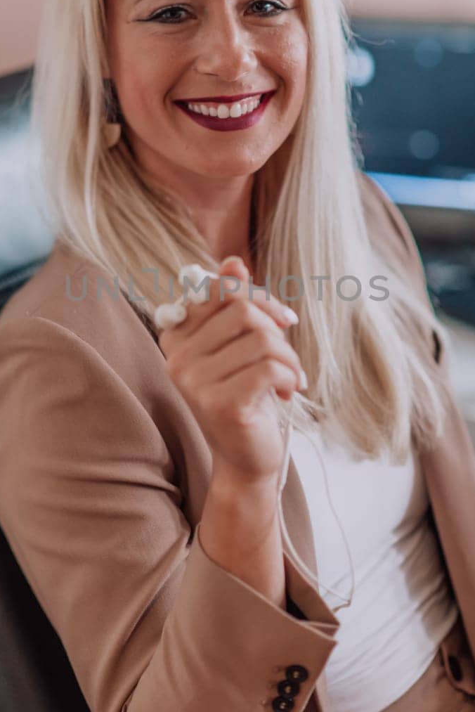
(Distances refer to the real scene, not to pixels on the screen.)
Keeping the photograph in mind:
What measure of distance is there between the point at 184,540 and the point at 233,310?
25 centimetres

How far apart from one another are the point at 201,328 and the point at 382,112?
1.31m

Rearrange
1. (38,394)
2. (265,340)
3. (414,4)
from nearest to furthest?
(265,340), (38,394), (414,4)

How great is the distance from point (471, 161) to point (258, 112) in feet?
3.06

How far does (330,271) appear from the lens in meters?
1.34

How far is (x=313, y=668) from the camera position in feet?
3.19

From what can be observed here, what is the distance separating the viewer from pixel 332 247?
1.34m

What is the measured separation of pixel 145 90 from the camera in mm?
1183

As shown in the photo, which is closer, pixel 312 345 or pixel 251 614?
pixel 251 614

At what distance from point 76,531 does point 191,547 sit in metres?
0.09

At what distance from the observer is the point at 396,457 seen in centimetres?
131

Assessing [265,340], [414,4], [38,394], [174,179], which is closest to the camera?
[265,340]

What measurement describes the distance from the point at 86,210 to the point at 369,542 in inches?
16.3

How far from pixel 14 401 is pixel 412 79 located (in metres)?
1.23

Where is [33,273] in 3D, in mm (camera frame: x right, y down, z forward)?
(-199, -81, 1277)

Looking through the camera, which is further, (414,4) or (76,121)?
(414,4)

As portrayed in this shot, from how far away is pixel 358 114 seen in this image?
83.6 inches

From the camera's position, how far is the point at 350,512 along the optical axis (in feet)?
4.08

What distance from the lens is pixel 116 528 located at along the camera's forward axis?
102 cm

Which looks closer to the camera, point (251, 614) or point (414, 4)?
point (251, 614)

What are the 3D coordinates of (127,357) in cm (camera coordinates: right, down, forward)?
(-9, 0, 110)

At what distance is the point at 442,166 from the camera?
6.92 ft

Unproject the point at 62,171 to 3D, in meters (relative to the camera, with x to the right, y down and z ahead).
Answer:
(-0.16, -0.17, 1.21)
